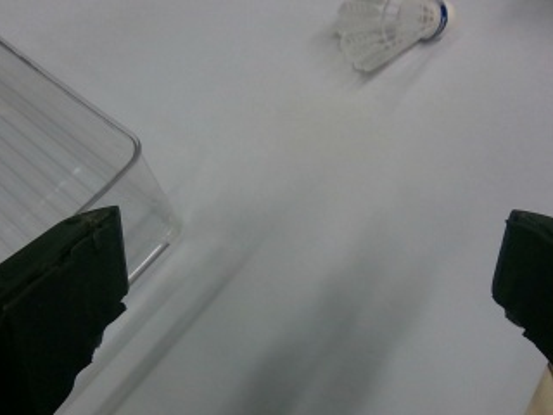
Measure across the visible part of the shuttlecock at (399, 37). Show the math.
Actual span: about 7.4 cm
Endpoints: (339, 37), (439, 37)
Span in the image = 439 - 339 = 100 px
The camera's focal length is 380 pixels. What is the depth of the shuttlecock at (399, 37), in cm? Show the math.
Distance = focal length * actual span / span in the image = 380 * 7.4 / 100 = 28.1 cm
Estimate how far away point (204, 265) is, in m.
0.206
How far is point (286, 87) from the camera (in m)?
0.263
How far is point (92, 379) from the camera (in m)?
0.181
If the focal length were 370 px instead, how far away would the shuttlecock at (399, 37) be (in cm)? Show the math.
Distance = focal length * actual span / span in the image = 370 * 7.4 / 100 = 27.4 cm
